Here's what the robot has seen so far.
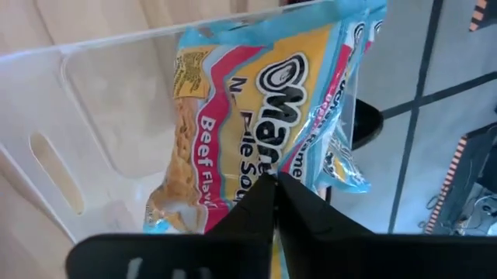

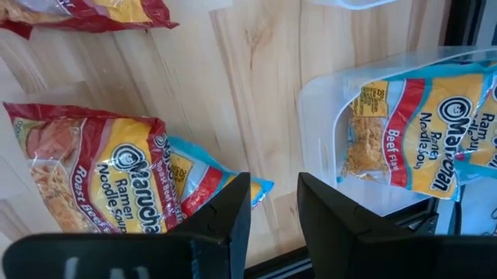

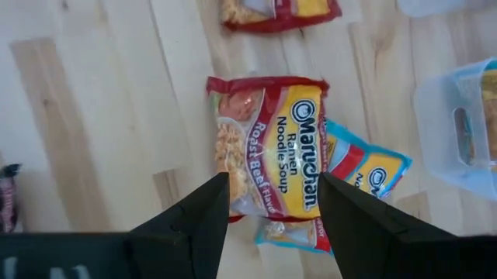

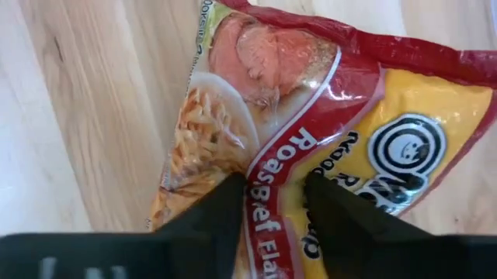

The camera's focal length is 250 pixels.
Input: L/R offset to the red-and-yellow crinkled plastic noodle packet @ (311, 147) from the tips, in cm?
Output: Right by 0.9 centimeters
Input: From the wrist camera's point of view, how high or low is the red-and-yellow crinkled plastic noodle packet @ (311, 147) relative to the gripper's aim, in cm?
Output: Up by 2.5 centimeters
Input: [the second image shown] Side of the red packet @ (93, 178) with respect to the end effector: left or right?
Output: Left
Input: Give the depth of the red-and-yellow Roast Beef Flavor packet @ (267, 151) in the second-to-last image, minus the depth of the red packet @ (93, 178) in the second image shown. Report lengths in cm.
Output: 4.2 centimeters
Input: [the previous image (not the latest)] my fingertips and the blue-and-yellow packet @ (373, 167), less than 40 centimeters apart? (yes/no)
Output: Yes
